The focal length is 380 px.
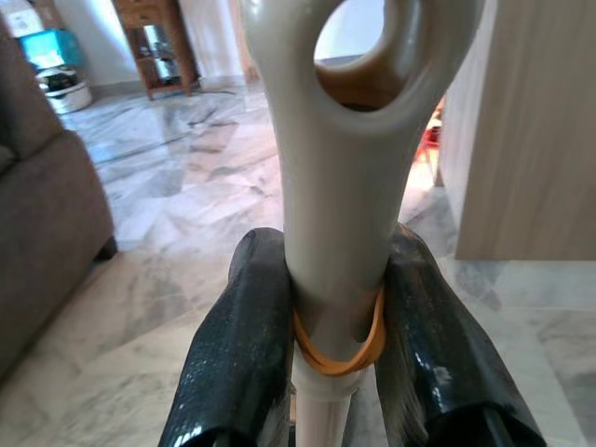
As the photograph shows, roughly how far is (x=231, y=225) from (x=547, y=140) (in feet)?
3.260

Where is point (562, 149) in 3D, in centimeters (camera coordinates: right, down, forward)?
(58.5, -16.4, 85.3)

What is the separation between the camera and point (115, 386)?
3.106 ft

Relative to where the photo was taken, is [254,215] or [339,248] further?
[254,215]

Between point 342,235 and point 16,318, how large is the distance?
112.3 centimetres

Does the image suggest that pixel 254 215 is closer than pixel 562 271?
No

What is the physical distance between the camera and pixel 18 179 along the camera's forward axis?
91.5cm

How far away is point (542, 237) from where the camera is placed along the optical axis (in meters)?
0.999

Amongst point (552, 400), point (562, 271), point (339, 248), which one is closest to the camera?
point (339, 248)

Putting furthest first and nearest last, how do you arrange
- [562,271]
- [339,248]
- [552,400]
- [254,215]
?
[254,215] > [562,271] > [552,400] > [339,248]

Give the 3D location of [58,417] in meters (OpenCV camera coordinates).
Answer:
(-0.576, 0.463, 0.906)

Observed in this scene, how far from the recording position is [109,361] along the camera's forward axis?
1.007m

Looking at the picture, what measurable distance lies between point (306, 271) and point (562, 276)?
1.164 meters

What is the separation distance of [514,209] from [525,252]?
0.163 metres

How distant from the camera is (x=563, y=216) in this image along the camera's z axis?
949 mm

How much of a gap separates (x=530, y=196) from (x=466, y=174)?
158mm

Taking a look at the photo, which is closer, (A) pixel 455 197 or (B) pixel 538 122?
(B) pixel 538 122

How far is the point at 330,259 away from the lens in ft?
0.222

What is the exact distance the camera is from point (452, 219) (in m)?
1.250

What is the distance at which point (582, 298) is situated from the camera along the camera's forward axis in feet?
3.092

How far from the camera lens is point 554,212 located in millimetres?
945

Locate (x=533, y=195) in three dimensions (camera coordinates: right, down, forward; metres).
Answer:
(0.565, -0.067, 0.926)

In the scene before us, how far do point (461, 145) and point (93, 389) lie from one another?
114.2 cm
